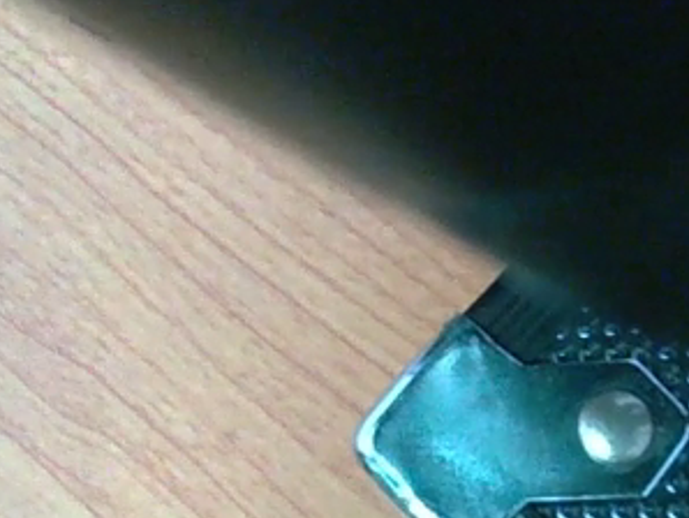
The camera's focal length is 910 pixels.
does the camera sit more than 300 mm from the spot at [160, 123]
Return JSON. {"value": false}
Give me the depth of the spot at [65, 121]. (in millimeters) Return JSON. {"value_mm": 180}
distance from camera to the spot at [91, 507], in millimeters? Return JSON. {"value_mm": 153}
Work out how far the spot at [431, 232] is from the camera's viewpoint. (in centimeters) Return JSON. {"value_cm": 14.8}
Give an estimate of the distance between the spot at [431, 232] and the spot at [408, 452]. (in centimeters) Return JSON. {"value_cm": 7.7}
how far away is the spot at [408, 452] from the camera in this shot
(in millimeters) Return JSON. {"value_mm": 74}
